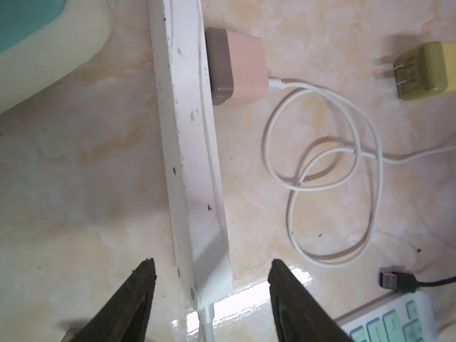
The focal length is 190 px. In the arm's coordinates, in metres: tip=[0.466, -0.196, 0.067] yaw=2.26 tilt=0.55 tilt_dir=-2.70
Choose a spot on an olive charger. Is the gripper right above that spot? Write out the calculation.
Olive charger: at (433, 70)
Where the gripper would land: (205, 259)
Offset right in the image ≈ 0.194 m
Offset up in the image ≈ 0.127 m
Image right, in the arm's axes = (cos(yaw), sin(yaw)) = (cos(2.26), sin(2.26)) = (-0.636, 0.772)
Image up, in the arm's axes = (-sin(yaw), cos(yaw)) = (-0.772, -0.636)
Move = offset right · image right + offset up · image up = 0.194 · (-0.636, 0.772) + 0.127 · (-0.772, -0.636) = (-0.221, 0.069) m
Target = tip + move = (0.466, -0.196) + (-0.221, 0.069) = (0.245, -0.127) m
Length of the move = √((-0.221)² + 0.069²) = 0.232 m
Lined up (within 0.02 m)? 0.232 ≥ 0.02, so no
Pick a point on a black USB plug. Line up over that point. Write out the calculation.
Black USB plug: at (391, 280)
Where the gripper would land: (205, 259)
Offset right in the image ≈ 0.174 m
Offset up in the image ≈ -0.044 m
Image right, in the arm's axes = (cos(yaw), sin(yaw)) = (cos(2.26), sin(2.26)) = (-0.636, 0.772)
Image up, in the arm's axes = (-sin(yaw), cos(yaw)) = (-0.772, -0.636)
Move = offset right · image right + offset up · image up = 0.174 · (-0.636, 0.772) + (-0.044) · (-0.772, -0.636) = (-0.077, 0.162) m
Target = tip + move = (0.466, -0.196) + (-0.077, 0.162) = (0.389, -0.034) m
Length of the move = √((-0.077)² + 0.162²) = 0.179 m
Lined up before the move (within 0.02 m)? 0.179 ≥ 0.02, so no
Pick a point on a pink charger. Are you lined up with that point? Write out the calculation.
Pink charger: at (242, 67)
Where the gripper would land: (205, 259)
Offset right in the image ≈ 0.025 m
Offset up in the image ≈ 0.112 m
Image right, in the arm's axes = (cos(yaw), sin(yaw)) = (cos(2.26), sin(2.26)) = (-0.636, 0.772)
Image up, in the arm's axes = (-sin(yaw), cos(yaw)) = (-0.772, -0.636)
Move = offset right · image right + offset up · image up = 0.025 · (-0.636, 0.772) + 0.112 · (-0.772, -0.636) = (-0.102, -0.052) m
Target = tip + move = (0.466, -0.196) + (-0.102, -0.052) = (0.364, -0.248) m
Length of the move = √((-0.102)² + (-0.052)²) = 0.114 m
Lined up (within 0.02 m)? 0.114 ≥ 0.02, so no
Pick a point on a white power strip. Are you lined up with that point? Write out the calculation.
White power strip: at (191, 147)
Where the gripper would land: (205, 259)
Offset right in the image ≈ -0.009 m
Offset up in the image ≈ 0.060 m
Image right, in the arm's axes = (cos(yaw), sin(yaw)) = (cos(2.26), sin(2.26)) = (-0.636, 0.772)
Image up, in the arm's axes = (-sin(yaw), cos(yaw)) = (-0.772, -0.636)
Move = offset right · image right + offset up · image up = -0.009 · (-0.636, 0.772) + 0.060 · (-0.772, -0.636) = (-0.041, -0.045) m
Target = tip + move = (0.466, -0.196) + (-0.041, -0.045) = (0.425, -0.241) m
Length of the move = √((-0.041)² + (-0.045)²) = 0.061 m
Lined up (within 0.02 m)? 0.061 ≥ 0.02, so no
